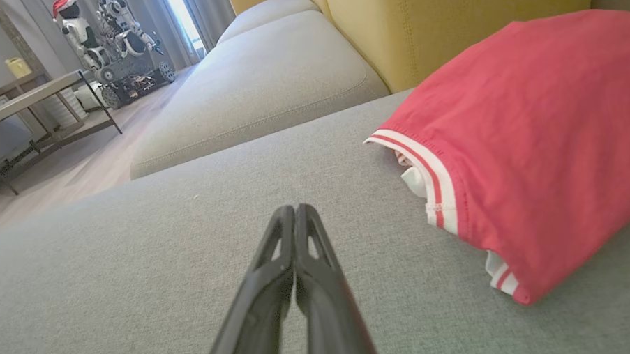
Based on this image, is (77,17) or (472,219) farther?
(77,17)

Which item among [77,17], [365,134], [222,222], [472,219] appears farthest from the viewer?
[77,17]

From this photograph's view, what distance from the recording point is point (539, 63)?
224mm

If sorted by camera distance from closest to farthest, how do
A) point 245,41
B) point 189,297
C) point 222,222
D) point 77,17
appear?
point 189,297 < point 222,222 < point 245,41 < point 77,17

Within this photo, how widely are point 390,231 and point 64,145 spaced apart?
3088 millimetres

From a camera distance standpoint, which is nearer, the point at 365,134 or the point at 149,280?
the point at 149,280

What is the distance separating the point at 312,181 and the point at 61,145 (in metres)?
2.80

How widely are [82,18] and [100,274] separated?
3858 millimetres

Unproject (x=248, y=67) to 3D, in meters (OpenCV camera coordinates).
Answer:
(-0.170, -0.279, 0.880)

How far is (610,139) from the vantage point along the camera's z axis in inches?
7.51

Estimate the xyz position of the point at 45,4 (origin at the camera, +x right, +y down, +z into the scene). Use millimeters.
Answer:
(-2619, -1685, 3144)

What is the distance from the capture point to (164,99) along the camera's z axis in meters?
2.78

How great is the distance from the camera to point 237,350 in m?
0.06

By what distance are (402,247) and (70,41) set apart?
4.04 metres

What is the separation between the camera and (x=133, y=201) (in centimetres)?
41.7

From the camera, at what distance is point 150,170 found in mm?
678

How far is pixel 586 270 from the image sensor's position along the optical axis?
185 millimetres

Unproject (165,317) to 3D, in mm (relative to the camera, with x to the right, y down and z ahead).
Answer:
(-109, 103, 240)

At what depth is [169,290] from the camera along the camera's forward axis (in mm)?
260

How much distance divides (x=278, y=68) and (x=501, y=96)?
0.64m

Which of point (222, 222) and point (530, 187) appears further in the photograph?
point (222, 222)

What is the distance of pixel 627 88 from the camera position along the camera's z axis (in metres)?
0.20

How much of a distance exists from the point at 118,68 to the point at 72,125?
2.216ft
